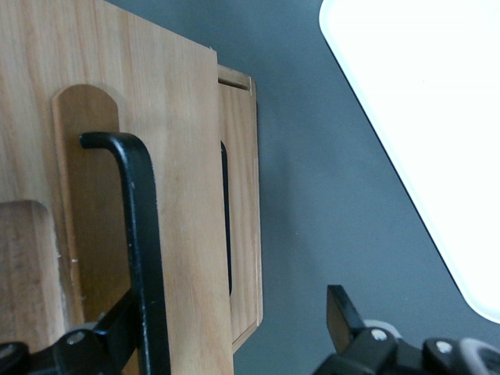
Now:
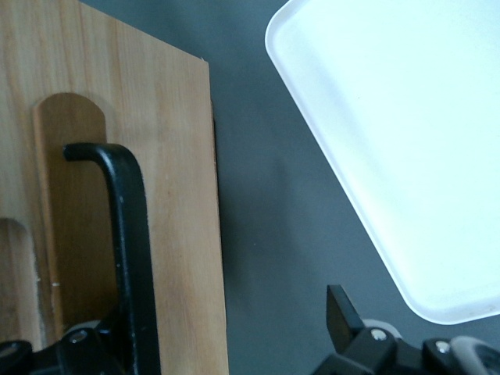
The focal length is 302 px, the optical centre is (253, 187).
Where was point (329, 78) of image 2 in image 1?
[388, 60]
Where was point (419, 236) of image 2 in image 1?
[482, 230]
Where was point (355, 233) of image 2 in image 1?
[409, 226]
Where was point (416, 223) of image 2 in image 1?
[479, 216]
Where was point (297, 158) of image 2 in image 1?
[347, 146]
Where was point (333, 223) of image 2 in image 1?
[384, 214]
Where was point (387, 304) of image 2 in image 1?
[440, 299]
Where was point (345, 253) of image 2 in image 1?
[396, 246]
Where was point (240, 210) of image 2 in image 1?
[282, 198]
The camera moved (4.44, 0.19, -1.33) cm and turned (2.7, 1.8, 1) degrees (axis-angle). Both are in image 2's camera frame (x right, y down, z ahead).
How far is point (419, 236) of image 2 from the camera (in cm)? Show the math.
Match in image 1: (482, 230)
Lens distortion: small
Without the rotation = (482, 230) rotated by (-2.7, -1.8, -1) degrees = (470, 240)
Disparity in x = 470 − 419 = 51 px
Pixels from centre = 470 − 253 = 217 px
Depth = (focal length × move right − pixels from centre × move ahead) / disparity = (302 × 4.44 − 217 × (-1.33)) / 51 = (1340.88 − (-288.61)) / 51 = 1629.49 / 51 = 32.0 cm
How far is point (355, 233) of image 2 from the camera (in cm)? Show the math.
Match in image 1: (409, 226)
Lens distortion: small
Without the rotation = (409, 226) rotated by (-2.7, -1.8, -1) degrees = (399, 237)
Disparity in x = 399 − 355 = 44 px
Pixels from centre = 399 − 253 = 146 px
Depth = (focal length × move right − pixels from centre × move ahead) / disparity = (302 × 4.44 − 146 × (-1.33)) / 44 = (1340.88 − (-194.18)) / 44 = 1535.06 / 44 = 34.9 cm
